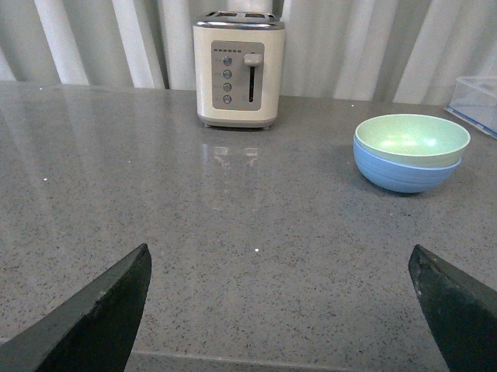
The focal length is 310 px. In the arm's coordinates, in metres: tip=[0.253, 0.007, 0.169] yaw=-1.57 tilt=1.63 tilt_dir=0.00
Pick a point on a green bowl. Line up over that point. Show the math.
Green bowl: at (411, 139)
Spot straight below the gripper: below the picture
Gap right in the picture ≈ 0.240 m
Gap up in the picture ≈ 0.362 m
Picture right, in the arm's axes = (cos(yaw), sin(yaw)) = (cos(-1.57), sin(-1.57)) = (0.001, -1.000)
Picture up, in the arm's axes = (-sin(yaw), cos(yaw)) = (1.000, 0.001)
Move = gap right × picture right + gap up × picture up = 0.240 × (0.001, -1.000) + 0.362 × (1.000, 0.001) = (0.362, -0.240) m
Target = tip + move = (0.253, 0.007) + (0.362, -0.240) = (0.615, -0.233) m
Distance to move = √(0.362² + (-0.240)²) = 0.434 m
Lined up already (within 0.02 m)? 0.434 ≥ 0.02, so no
